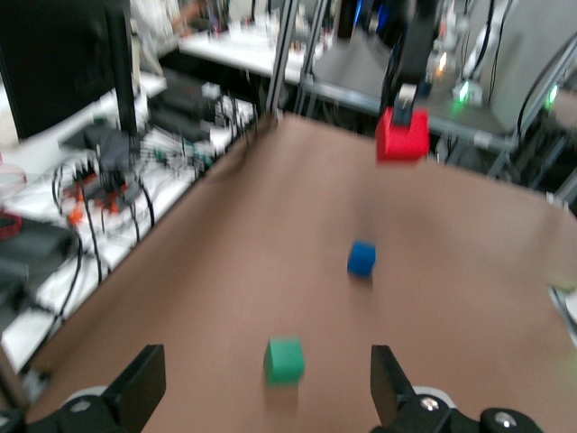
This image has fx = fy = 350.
Q1. How far from the blue block near (361, 258) is the red block near (402, 135)? Use a full sentence.
A1. The 3D distance between the red block near (402, 135) and the blue block near (361, 258) comes to 43.3 centimetres.

Q2. Need depth of the spot at (540, 238) from the camera. Use a full sentence.
A2. Relative to the camera, the spot at (540, 238) sits at a depth of 110.2 centimetres.

Q3. Depth of the blue block near (361, 258) from the viewer? Use a full sentence.
A3. Measured from the camera, the blue block near (361, 258) is 74.3 centimetres away.

Q4. Which is the more distant of the spot at (479, 237) and the red block near (402, 135)? Use a full sentence.
A4. Checking the spot at (479, 237) against the red block near (402, 135), the farther from the camera turns out to be the spot at (479, 237).

